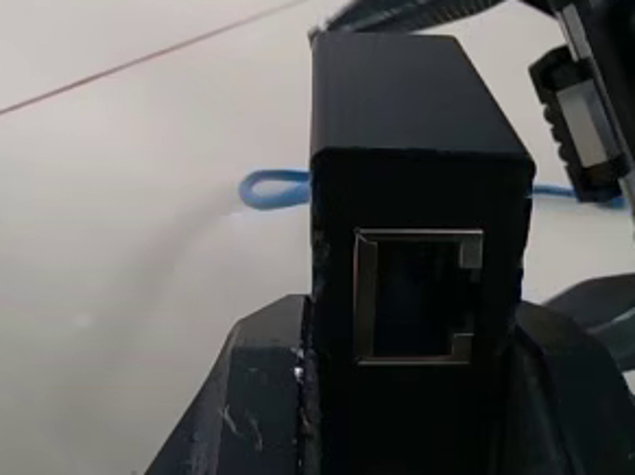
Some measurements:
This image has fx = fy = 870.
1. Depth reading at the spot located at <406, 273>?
8.0 centimetres
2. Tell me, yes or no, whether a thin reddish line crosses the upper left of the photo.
Yes, a thin reddish line.
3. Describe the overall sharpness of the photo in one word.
Soft
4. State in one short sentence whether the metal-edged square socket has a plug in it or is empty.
The socket is empty.
